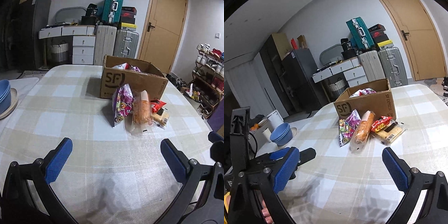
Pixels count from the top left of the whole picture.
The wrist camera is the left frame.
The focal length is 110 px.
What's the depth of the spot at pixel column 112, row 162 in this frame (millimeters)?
~183 millimeters.
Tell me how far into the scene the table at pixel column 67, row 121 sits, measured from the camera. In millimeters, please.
~244 millimeters.
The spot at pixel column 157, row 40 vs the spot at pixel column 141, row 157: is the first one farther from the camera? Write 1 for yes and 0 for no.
1
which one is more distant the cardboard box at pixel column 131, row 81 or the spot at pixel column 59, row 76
The spot at pixel column 59, row 76.
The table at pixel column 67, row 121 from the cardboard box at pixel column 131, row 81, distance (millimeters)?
~200 millimeters.
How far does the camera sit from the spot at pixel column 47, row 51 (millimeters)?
~1483 millimeters.
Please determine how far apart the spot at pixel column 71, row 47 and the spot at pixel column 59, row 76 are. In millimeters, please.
~1537 millimeters.
